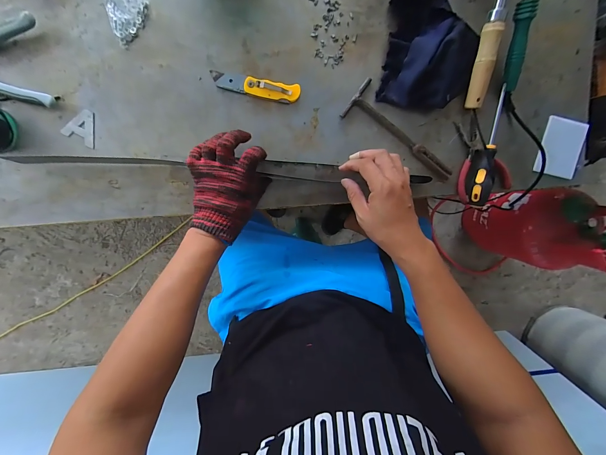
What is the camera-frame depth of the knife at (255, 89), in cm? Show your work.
Opposite edges: (212, 79), (300, 94)
Physical span parallel to the image plane ≈ 14.4 cm
Apparent span = sqrt((300 - 212)^2 + (94 - 79)^2) = 89 px
Focal length ≈ 270 px
Distance from the camera = focal length * physical span / apparent span = 270 * 14.4 / 89 = 43.7 cm
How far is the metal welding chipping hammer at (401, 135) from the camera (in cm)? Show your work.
Opposite edges: (348, 104), (452, 173)
Physical span parallel to the image plane ≈ 21.9 cm
Apparent span = sqrt((452 - 348)^2 + (173 - 104)^2) = 125 px
Distance from the camera = focal length * physical span / apparent span = 270 * 21.9 / 125 = 47.3 cm
